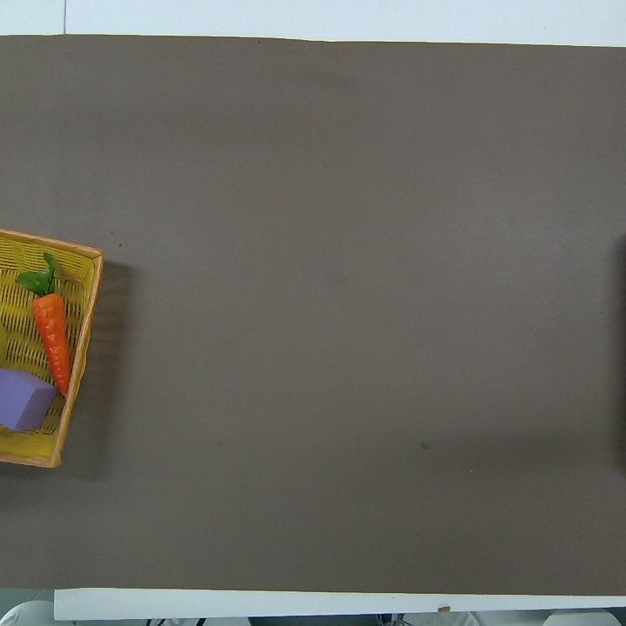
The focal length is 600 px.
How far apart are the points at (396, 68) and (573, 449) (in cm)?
60.7
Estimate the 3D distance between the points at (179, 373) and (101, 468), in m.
0.170
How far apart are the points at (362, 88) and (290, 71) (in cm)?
11.0
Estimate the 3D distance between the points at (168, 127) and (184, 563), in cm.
62.2
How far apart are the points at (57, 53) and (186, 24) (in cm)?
19.4
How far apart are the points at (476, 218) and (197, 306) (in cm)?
42.1
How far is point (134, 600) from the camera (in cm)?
82.0
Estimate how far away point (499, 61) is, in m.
0.884
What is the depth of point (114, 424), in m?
0.838
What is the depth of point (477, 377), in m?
0.843
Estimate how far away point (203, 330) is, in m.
0.848
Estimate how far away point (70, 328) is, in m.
0.830
